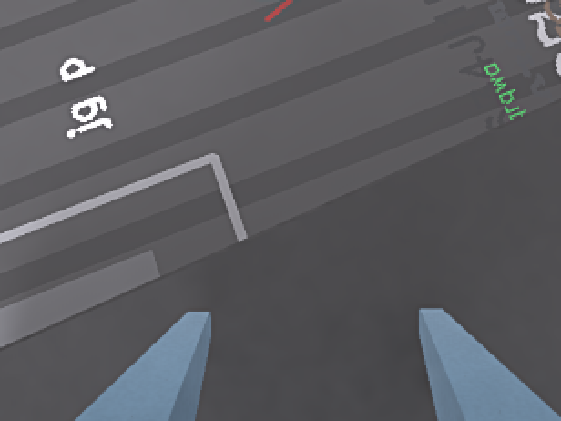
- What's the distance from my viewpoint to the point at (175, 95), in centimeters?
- Maybe 18.9 cm.
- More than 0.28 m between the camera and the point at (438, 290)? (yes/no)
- No
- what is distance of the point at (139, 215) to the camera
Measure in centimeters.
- That's 18.3 cm.
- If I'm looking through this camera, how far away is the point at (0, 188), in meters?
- About 0.188 m.
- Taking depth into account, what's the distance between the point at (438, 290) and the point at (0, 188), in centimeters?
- Just about 12.2 cm.
